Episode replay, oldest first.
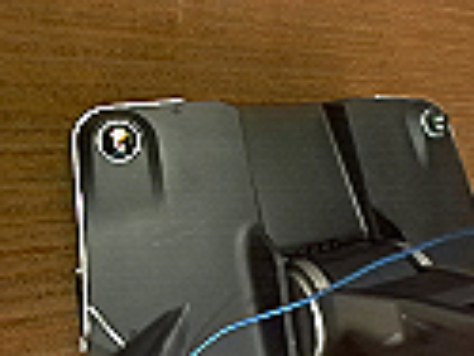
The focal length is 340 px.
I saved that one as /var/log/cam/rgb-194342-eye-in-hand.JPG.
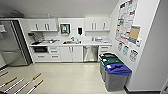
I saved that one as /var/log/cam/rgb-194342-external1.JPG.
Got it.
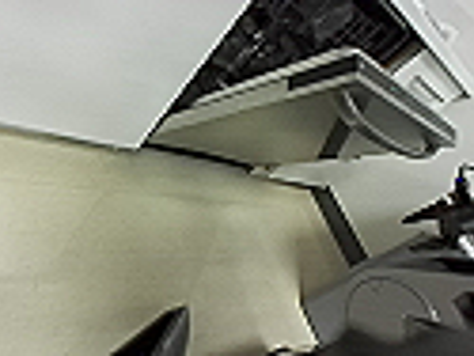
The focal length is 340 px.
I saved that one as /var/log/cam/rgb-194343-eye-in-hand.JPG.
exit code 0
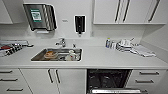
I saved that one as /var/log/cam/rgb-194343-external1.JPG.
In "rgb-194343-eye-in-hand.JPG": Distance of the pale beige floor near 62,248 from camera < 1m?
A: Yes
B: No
A
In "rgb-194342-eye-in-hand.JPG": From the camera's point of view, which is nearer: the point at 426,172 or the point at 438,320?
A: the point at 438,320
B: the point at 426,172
A
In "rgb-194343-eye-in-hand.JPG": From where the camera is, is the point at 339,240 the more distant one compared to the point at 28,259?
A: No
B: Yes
B
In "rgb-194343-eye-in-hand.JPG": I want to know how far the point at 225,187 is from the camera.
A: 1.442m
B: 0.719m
A
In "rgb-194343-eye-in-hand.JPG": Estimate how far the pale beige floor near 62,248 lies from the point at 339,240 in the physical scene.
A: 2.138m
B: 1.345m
B
